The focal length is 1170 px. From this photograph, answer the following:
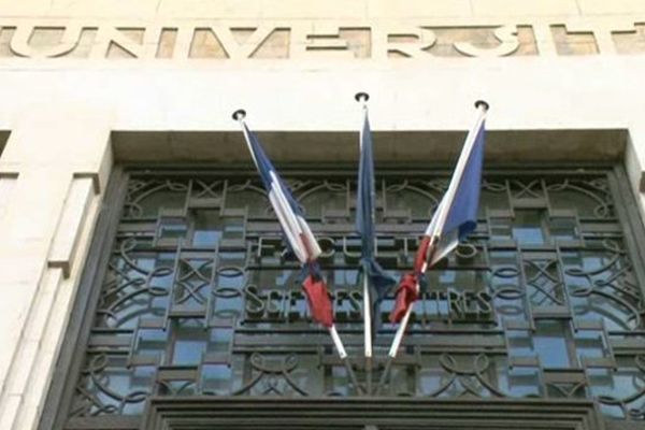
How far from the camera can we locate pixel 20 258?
27.7 ft

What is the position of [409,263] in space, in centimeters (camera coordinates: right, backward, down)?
(67, -912, 38)

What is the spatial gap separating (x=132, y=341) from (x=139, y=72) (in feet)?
9.81

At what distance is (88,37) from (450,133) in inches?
142

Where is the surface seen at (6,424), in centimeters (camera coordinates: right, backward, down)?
(-197, -734, 131)

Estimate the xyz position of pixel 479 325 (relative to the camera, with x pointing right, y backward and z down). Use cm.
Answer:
(115, -860, 81)

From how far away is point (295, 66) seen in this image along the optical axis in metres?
10.6

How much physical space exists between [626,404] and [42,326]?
13.2 ft

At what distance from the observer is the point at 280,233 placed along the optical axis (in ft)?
30.9

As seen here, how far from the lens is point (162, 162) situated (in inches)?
397

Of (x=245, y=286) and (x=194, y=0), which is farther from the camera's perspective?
(x=194, y=0)

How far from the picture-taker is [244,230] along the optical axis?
948cm

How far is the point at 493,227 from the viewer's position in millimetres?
9469

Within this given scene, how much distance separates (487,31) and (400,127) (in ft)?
5.77

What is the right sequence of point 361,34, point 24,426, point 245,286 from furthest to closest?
point 361,34
point 245,286
point 24,426

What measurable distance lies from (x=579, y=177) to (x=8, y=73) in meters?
5.08

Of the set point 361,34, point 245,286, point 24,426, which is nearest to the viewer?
point 24,426

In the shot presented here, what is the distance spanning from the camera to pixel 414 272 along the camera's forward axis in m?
8.49

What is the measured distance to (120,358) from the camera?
8.42 metres

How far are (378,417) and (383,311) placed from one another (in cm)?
122

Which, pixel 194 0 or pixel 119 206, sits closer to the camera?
pixel 119 206

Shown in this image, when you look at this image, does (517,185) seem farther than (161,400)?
Yes

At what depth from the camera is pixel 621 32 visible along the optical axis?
10.9 metres
